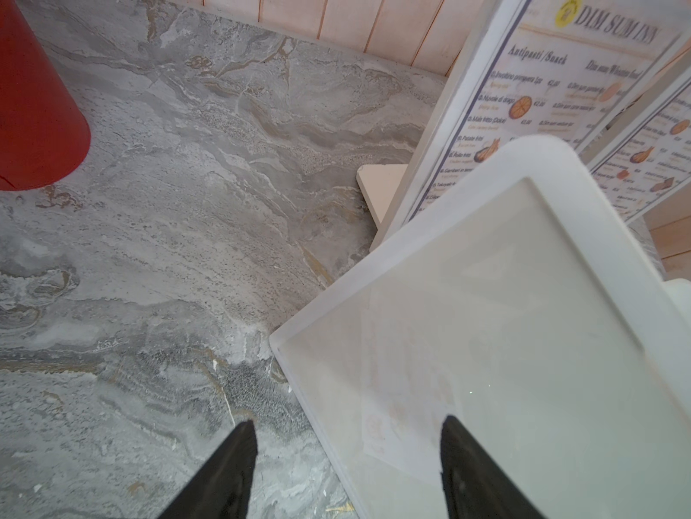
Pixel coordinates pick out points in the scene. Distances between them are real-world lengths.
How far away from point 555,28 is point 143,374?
1.059ft

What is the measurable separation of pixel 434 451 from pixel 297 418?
117 mm

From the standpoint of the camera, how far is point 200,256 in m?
0.243

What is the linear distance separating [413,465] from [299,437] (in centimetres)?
9.6

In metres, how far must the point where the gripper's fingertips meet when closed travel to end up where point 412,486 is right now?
0.116

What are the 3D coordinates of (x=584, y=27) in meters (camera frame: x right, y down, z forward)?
(0.131, -0.119, 0.161)

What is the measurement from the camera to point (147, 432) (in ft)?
0.642

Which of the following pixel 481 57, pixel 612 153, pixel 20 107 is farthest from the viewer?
pixel 612 153

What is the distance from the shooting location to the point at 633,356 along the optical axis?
0.079 m

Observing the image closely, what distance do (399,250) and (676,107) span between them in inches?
12.73

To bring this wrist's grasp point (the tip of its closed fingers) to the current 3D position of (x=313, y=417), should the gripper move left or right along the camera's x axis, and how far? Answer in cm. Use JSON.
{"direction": "left", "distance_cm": 2.4}

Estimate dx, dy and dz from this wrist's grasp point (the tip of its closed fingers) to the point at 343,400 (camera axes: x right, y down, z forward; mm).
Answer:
(-2, 33, 91)

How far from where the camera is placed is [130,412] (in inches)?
7.71

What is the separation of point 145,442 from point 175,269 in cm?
11.5

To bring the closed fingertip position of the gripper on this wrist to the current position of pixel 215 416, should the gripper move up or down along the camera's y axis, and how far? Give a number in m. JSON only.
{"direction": "down", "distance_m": 0.055}

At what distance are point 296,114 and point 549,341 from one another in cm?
31.0

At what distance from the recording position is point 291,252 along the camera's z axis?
0.882ft

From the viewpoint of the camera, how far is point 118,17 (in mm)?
288

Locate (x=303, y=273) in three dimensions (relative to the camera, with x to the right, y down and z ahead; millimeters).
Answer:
(-39, 12, 266)

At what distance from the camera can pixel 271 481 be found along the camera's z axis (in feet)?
0.684

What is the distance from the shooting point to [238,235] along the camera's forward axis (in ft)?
0.847

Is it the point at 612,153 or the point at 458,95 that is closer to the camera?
the point at 458,95

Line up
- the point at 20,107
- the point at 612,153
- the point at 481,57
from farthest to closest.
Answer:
the point at 612,153, the point at 20,107, the point at 481,57

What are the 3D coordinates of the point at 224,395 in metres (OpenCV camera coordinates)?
(-0.090, 0.096, 0.216)

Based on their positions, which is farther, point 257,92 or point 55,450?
point 257,92

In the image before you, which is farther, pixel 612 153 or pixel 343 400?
pixel 612 153

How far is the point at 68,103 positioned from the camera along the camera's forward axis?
8.59 inches
